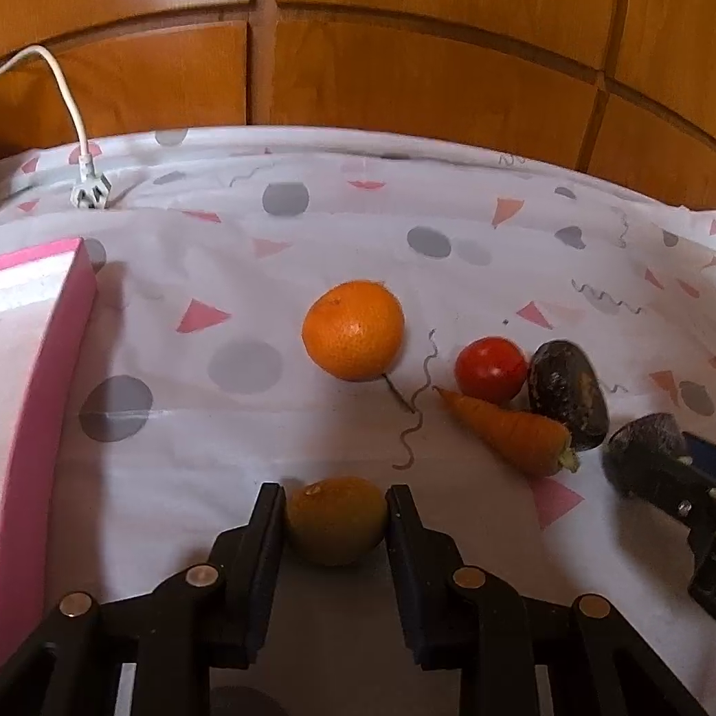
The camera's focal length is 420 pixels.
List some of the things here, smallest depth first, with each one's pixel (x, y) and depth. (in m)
- orange fruit: [334, 521]; 0.104 m
- orange carrot: [538, 446]; 0.135 m
- dark avocado: [564, 387]; 0.144 m
- orange fruit: [354, 331]; 0.153 m
- red tomato: [492, 370]; 0.158 m

